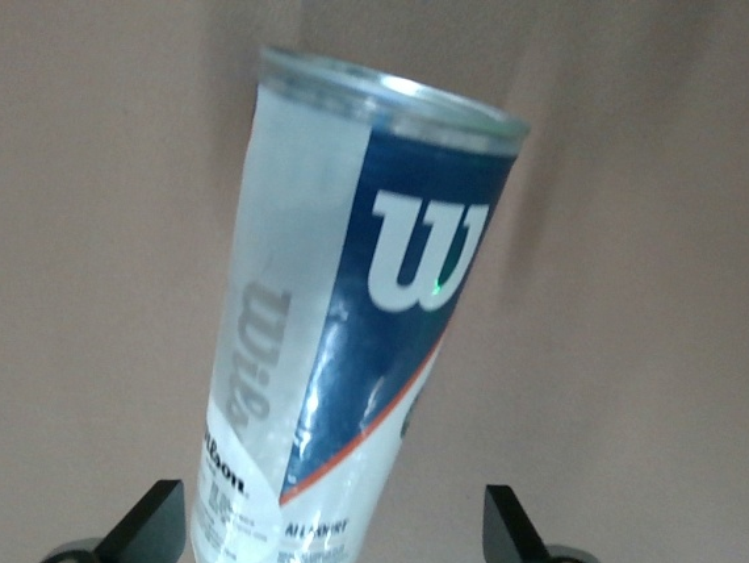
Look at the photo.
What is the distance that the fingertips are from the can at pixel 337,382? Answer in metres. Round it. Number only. 0.05
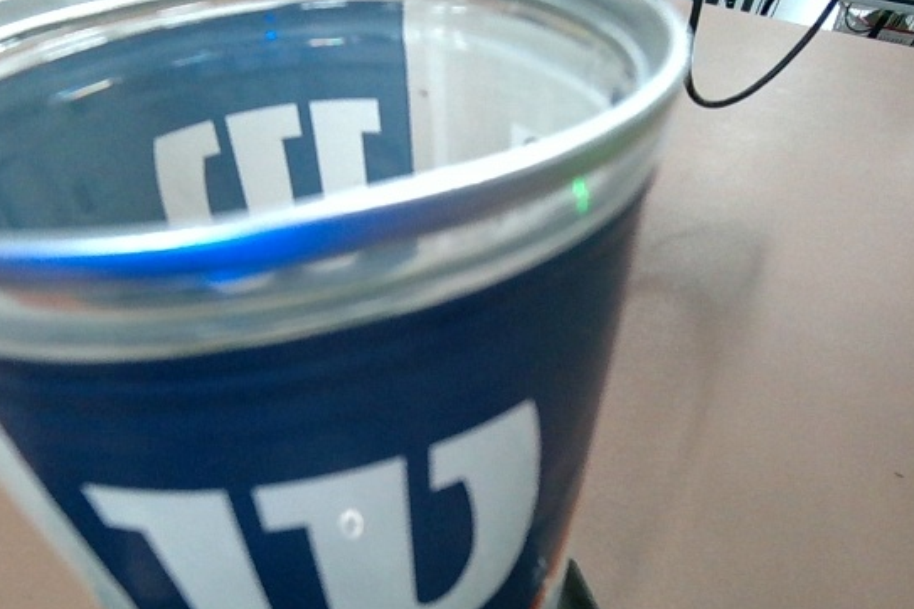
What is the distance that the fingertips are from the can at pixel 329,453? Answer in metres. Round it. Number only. 0.10
